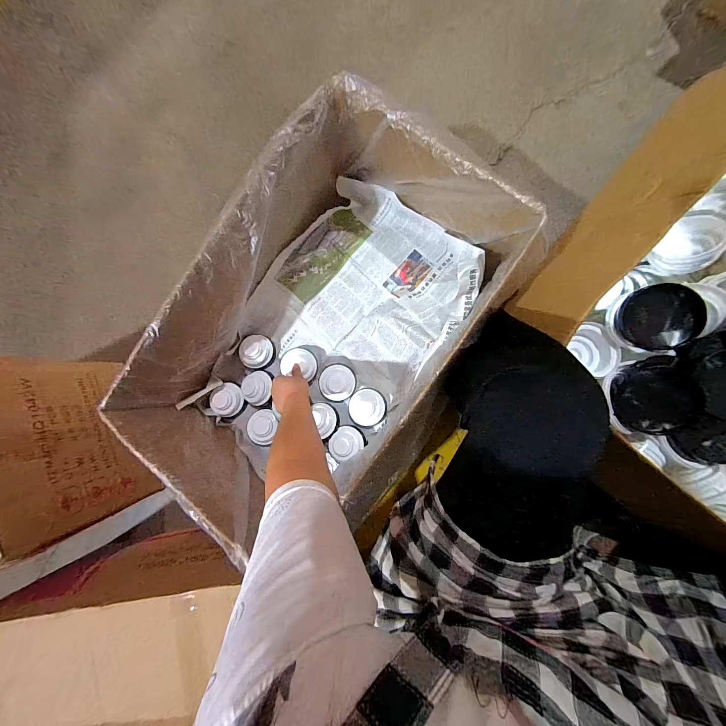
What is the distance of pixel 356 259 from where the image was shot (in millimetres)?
724

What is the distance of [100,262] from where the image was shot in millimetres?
899

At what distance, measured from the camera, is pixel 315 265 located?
28.79 inches

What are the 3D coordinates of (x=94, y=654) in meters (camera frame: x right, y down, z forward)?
(-0.424, 0.460, 0.489)

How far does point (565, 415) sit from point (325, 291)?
54.2cm

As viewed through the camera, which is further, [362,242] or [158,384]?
[362,242]

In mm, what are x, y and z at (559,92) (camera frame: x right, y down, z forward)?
(481, -662, 758)

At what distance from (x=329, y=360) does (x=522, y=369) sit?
0.404 m

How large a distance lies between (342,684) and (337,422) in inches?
22.00

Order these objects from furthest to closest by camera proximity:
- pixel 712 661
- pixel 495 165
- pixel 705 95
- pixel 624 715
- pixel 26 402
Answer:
pixel 495 165
pixel 26 402
pixel 705 95
pixel 712 661
pixel 624 715

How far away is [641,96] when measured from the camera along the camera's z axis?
738 millimetres

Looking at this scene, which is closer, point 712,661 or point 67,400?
point 712,661

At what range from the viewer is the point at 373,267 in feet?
2.368

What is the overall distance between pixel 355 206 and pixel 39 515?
2.885 feet

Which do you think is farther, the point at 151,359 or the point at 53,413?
the point at 53,413

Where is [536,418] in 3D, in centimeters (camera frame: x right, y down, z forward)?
(30.5, 9.8, 54.5)

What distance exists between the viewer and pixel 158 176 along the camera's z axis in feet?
3.116

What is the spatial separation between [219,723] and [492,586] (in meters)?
0.262

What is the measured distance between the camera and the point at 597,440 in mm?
477

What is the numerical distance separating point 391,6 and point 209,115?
601 mm

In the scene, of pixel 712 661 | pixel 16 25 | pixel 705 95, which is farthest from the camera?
pixel 16 25

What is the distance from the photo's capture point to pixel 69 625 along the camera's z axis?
496 mm

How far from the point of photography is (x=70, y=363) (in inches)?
28.74
